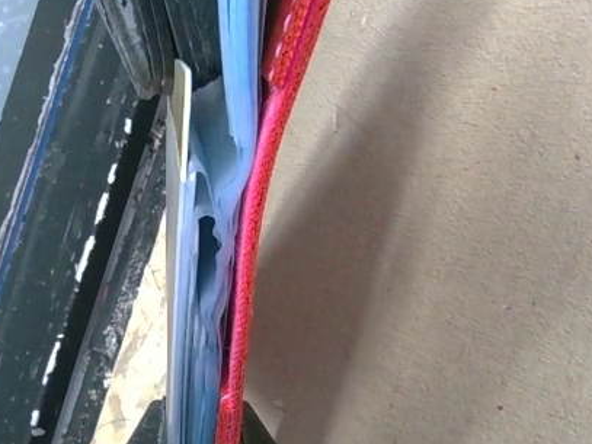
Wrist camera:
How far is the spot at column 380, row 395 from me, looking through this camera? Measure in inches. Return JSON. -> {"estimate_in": 6.3}
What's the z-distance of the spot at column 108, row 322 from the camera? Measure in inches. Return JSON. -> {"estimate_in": 9.4}
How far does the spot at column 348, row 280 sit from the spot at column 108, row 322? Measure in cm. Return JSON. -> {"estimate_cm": 11.1}
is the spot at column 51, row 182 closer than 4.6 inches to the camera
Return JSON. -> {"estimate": false}
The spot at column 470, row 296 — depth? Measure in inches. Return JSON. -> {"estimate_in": 6.0}
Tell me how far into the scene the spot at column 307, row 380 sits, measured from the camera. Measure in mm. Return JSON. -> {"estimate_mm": 173}
